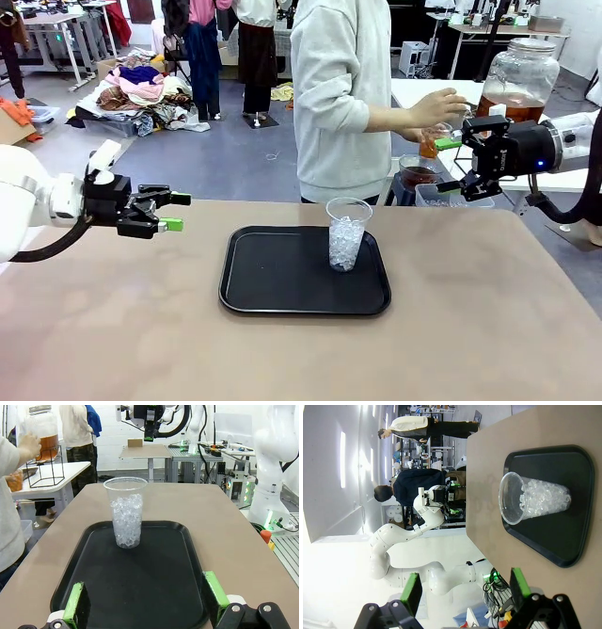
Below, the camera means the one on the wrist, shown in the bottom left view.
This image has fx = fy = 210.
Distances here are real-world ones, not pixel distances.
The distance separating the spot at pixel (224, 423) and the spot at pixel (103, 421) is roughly 2388 mm.
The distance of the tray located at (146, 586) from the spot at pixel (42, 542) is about 306 mm.
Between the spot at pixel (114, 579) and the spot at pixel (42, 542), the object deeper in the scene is the spot at pixel (42, 542).
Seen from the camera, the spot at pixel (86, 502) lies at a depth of 728 mm.
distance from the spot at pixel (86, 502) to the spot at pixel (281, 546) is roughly 731 mm
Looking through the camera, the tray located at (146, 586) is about 372 mm away.
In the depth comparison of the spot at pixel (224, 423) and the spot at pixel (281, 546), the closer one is the spot at pixel (281, 546).
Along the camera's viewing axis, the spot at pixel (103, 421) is 3726 mm out.
